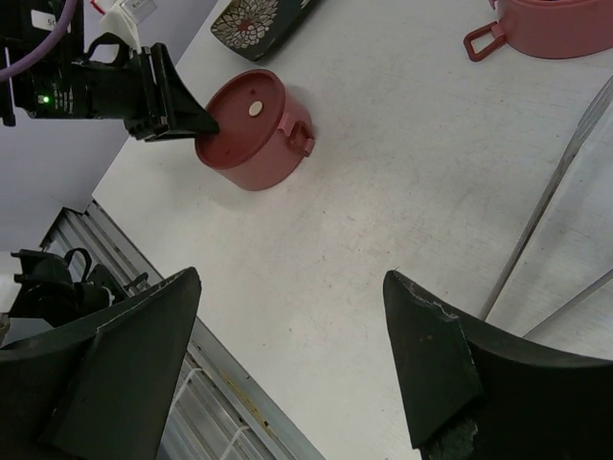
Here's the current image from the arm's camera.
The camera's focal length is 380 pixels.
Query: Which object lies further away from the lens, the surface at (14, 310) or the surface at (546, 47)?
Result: The surface at (14, 310).
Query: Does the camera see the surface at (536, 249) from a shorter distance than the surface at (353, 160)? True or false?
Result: True.
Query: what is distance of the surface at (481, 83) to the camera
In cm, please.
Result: About 39.5 centimeters.
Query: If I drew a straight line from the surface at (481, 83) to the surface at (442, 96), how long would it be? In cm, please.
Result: About 4.1 centimeters.
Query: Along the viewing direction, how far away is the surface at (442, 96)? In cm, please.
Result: About 41.5 centimeters.
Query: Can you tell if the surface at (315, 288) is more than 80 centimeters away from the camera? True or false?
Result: False.
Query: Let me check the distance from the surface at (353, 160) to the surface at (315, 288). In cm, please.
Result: About 15.8 centimeters.
